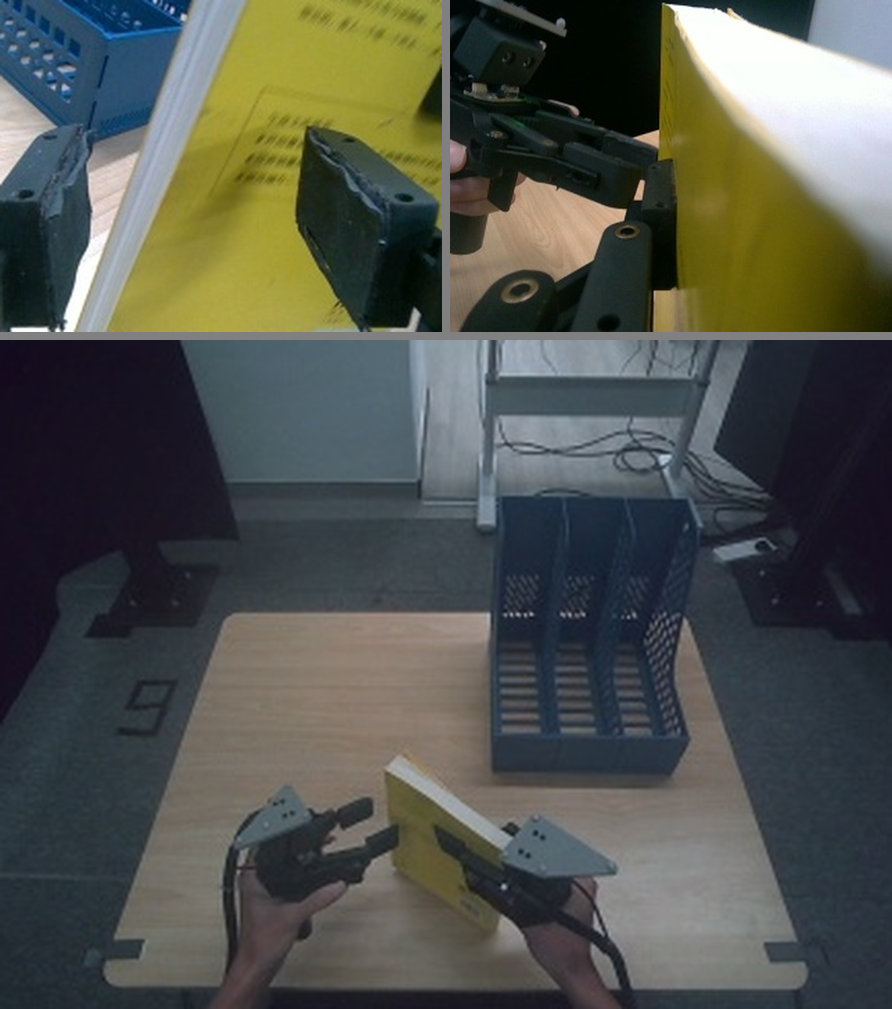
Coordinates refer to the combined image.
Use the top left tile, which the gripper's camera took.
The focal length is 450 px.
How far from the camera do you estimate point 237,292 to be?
0.530 feet

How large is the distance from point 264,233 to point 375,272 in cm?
6.6

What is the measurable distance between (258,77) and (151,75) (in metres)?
0.246

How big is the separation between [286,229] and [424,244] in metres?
0.071

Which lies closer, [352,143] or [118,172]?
[352,143]

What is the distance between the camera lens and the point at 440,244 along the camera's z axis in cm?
8.0

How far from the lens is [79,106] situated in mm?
312

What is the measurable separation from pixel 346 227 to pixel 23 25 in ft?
1.029

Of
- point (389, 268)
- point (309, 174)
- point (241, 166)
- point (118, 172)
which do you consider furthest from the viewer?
point (118, 172)

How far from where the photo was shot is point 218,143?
116 millimetres

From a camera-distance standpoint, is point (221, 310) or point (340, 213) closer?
point (340, 213)

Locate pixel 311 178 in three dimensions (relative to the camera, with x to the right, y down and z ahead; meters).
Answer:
(0.020, 0.003, 0.103)

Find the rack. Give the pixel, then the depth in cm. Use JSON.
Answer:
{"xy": [70, 13], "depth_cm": 29.1}

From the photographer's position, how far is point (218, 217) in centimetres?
13.4

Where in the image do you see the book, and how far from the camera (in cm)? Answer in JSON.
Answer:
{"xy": [241, 227], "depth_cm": 14.0}

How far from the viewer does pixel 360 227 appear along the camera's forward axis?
0.277 ft

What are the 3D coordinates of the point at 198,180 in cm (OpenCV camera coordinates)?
(-0.6, 0.4, 12.2)

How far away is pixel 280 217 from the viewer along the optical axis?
0.145 m

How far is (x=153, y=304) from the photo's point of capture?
148 mm
